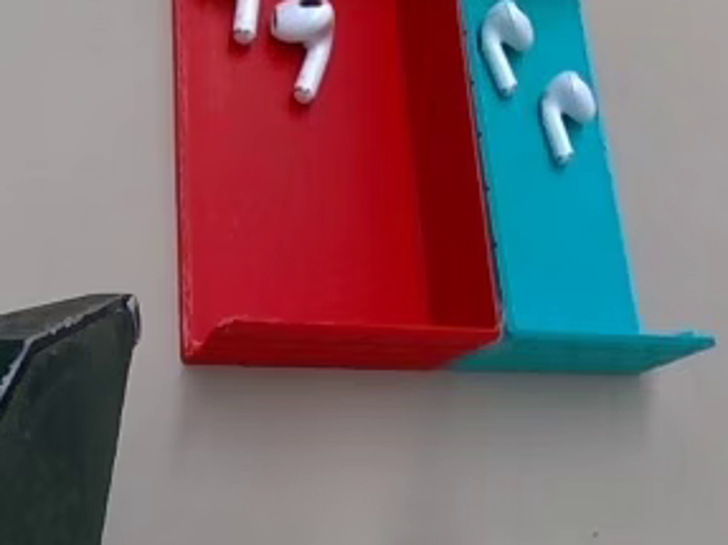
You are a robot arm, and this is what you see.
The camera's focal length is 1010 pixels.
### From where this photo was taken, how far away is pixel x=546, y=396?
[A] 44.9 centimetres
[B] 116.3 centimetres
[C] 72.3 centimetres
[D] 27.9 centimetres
D

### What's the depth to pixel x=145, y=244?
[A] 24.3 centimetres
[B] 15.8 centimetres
A

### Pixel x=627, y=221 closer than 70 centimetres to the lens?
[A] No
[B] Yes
B

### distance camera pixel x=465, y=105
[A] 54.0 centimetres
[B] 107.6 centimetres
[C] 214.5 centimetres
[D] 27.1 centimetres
D

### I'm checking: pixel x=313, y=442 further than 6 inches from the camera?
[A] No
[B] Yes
B

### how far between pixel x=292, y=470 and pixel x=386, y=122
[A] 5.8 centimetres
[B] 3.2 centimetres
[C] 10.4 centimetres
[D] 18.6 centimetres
C

